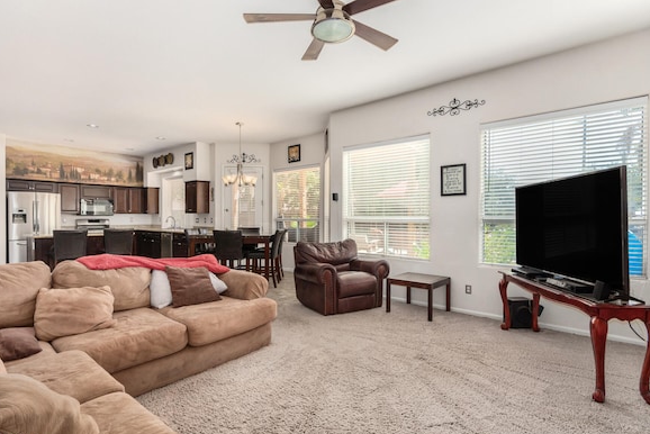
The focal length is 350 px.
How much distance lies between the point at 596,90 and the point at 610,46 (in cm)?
40

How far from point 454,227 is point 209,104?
385 cm

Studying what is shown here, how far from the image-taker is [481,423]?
1.98 metres

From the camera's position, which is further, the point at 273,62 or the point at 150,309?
the point at 273,62

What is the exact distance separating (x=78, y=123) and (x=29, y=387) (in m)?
6.57

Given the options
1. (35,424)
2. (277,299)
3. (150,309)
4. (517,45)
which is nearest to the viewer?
(35,424)

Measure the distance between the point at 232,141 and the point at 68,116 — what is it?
294cm

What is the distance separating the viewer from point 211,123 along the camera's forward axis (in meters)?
6.23

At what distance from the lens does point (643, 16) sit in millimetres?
3007

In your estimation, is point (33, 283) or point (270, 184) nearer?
point (33, 283)

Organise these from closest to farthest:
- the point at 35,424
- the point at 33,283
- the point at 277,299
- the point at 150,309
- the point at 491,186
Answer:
the point at 35,424 → the point at 33,283 → the point at 150,309 → the point at 491,186 → the point at 277,299

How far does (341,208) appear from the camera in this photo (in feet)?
17.9

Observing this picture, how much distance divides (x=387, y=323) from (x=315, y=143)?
4.17m

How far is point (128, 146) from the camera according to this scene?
8107 millimetres

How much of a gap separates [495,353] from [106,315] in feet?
9.96

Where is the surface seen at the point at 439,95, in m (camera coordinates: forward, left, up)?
(4.46, -1.43, 1.53)

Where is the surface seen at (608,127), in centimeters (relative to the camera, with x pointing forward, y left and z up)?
(340, -270, 85)

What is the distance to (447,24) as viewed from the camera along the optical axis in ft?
10.1

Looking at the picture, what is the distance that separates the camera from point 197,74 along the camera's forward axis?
413 cm

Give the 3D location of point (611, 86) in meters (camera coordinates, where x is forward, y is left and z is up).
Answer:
(3.36, -2.68, 1.23)

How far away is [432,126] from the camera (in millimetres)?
4528

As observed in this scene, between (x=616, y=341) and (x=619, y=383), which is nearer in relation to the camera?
(x=619, y=383)

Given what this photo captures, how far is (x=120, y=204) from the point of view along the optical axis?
878 cm
